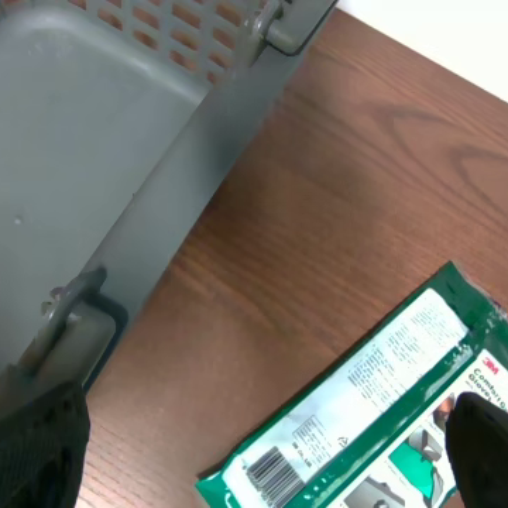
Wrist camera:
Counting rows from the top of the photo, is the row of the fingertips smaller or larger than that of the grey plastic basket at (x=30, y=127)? The row number is larger for the fingertips.
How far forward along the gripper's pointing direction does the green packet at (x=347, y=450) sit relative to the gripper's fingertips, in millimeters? Projected onto the approach axis, the distance from the fingertips to the green packet at (x=347, y=450) comes to 182mm.
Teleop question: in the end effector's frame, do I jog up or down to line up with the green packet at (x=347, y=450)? To aim directly at the green packet at (x=347, y=450), the end effector must shift, in its own frame, down.
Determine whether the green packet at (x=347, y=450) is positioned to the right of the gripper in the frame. yes
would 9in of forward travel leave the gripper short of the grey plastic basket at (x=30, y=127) yes
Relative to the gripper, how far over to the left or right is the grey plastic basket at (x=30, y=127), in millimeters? The off-center distance of the grey plastic basket at (x=30, y=127) from the gripper centerline is 194mm left.
